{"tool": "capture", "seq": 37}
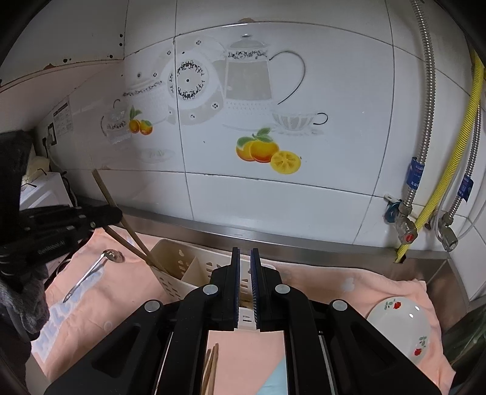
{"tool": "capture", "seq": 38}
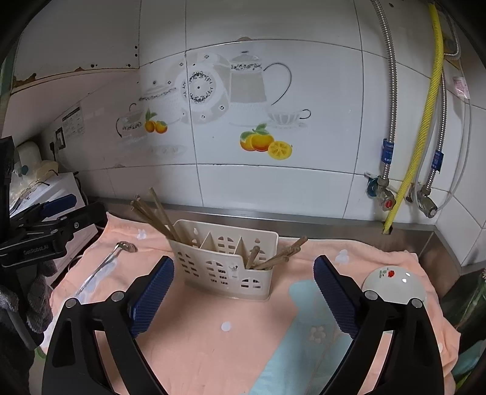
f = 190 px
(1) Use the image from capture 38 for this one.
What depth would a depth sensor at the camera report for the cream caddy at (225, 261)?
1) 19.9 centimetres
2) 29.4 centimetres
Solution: 2) 29.4 centimetres
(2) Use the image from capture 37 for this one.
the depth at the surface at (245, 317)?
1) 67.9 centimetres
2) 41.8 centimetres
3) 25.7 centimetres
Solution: 3) 25.7 centimetres
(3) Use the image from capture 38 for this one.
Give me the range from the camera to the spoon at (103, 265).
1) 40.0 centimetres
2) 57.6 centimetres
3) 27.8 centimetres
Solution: 1) 40.0 centimetres
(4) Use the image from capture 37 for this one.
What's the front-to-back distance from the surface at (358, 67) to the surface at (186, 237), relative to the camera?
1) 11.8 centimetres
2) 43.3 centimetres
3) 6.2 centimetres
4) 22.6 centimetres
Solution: 4) 22.6 centimetres
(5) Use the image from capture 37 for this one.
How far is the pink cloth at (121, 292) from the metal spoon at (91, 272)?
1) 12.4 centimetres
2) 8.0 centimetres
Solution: 1) 12.4 centimetres
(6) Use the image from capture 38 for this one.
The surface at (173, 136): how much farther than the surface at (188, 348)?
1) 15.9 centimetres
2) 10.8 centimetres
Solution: 2) 10.8 centimetres
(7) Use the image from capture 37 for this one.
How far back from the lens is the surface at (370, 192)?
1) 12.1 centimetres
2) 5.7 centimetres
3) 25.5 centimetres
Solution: 3) 25.5 centimetres
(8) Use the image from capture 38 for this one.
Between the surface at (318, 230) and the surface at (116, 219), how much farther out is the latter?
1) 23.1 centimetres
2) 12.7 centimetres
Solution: 2) 12.7 centimetres
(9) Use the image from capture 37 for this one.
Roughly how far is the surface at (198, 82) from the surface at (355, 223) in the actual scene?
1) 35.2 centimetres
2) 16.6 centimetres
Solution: 1) 35.2 centimetres
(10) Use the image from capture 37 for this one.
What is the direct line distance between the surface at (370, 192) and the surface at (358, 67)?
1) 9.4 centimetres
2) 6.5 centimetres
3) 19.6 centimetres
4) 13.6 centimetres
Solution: 3) 19.6 centimetres
